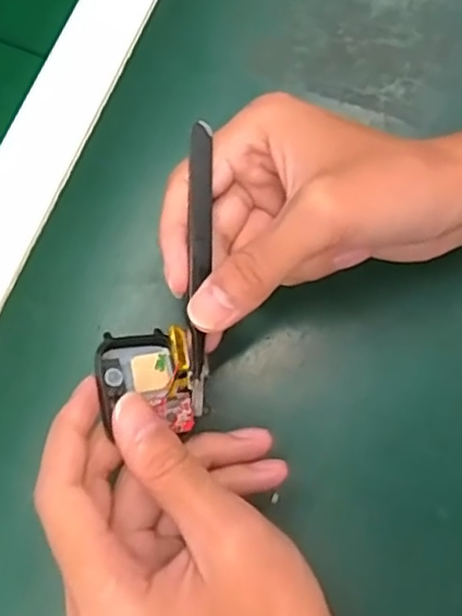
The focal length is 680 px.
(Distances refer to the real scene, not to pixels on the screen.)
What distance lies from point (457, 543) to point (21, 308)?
0.23 meters

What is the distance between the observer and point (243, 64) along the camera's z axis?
0.36m

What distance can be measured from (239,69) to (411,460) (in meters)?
0.22

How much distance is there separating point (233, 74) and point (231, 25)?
2.8cm

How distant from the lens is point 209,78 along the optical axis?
0.36 meters

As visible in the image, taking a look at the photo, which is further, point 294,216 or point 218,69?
point 218,69

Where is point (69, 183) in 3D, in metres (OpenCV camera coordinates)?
(-0.084, -0.065, 0.348)

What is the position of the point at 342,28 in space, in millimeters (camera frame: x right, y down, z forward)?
(61, -154, 370)

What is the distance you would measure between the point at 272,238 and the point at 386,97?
151mm

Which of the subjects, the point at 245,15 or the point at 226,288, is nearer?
the point at 226,288

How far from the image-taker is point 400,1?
37.6cm

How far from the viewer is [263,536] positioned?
9.51 inches

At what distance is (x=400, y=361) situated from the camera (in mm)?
329

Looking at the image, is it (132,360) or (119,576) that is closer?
(119,576)

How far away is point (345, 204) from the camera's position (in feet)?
0.82

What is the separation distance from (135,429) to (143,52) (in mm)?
211

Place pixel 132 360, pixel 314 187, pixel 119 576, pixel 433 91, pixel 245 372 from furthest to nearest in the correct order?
pixel 433 91 → pixel 245 372 → pixel 132 360 → pixel 314 187 → pixel 119 576

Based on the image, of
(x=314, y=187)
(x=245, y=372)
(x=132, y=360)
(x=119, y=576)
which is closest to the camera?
(x=119, y=576)

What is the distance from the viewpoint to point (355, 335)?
13.08 inches

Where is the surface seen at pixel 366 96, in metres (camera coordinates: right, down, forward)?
(0.072, -0.114, 0.362)

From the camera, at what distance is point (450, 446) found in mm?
319

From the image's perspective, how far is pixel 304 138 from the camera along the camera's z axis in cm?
27.3
